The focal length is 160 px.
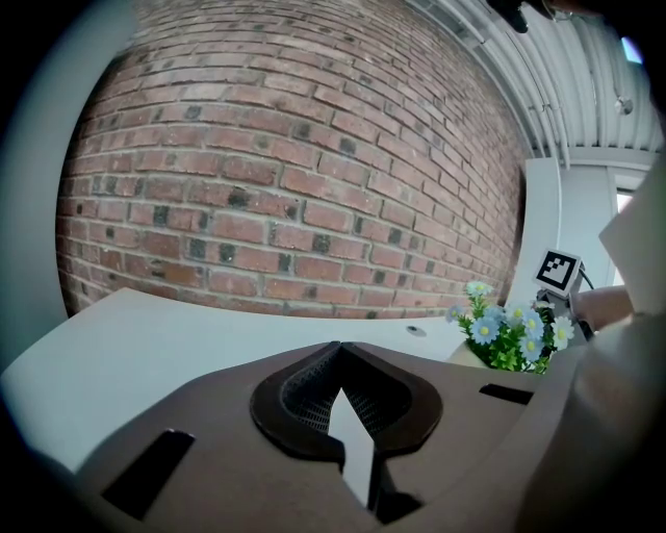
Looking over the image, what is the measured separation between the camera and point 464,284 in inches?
22.98

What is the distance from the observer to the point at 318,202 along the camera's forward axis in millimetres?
322

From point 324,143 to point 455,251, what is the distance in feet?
1.836

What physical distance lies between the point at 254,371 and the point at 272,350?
0.632 ft

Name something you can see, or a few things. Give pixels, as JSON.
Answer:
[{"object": "flowers", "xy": [509, 334]}]

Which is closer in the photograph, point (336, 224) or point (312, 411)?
point (312, 411)

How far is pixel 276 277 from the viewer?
33.0 cm

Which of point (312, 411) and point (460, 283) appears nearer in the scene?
point (312, 411)

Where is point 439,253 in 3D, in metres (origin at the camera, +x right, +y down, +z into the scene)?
(0.348, -0.043, 0.479)

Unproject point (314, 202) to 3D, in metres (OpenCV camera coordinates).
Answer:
(-0.047, -0.135, 0.319)

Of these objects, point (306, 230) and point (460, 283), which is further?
point (460, 283)

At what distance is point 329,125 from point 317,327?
1.474 ft

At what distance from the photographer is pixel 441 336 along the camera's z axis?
37.8 cm

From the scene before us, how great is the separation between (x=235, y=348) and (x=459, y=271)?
74.4 centimetres

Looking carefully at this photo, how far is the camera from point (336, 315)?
1.314 ft

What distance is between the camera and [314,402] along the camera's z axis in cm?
7.2

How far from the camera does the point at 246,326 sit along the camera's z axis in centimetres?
26.3

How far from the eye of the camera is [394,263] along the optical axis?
1.391ft
